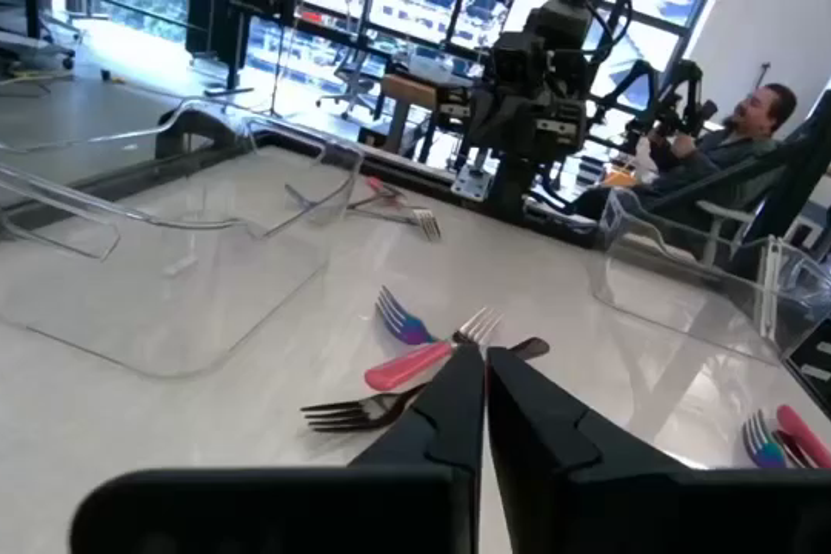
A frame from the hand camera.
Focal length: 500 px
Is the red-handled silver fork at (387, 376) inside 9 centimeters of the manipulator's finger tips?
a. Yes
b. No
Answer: b.
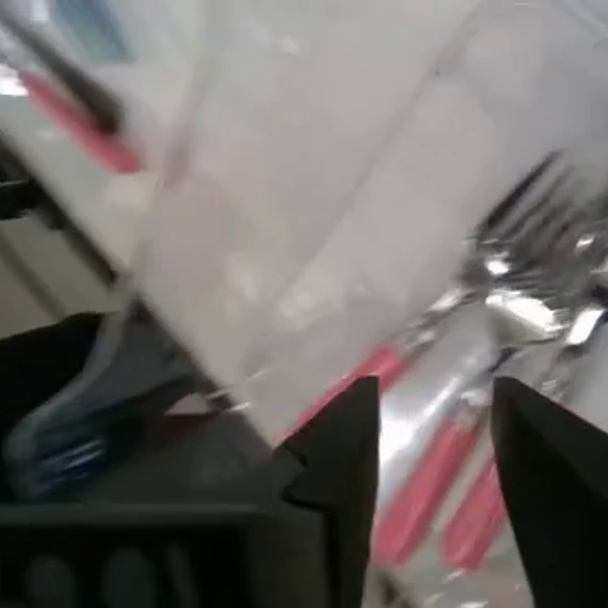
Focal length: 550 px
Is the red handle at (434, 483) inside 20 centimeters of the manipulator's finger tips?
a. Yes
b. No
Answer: a.
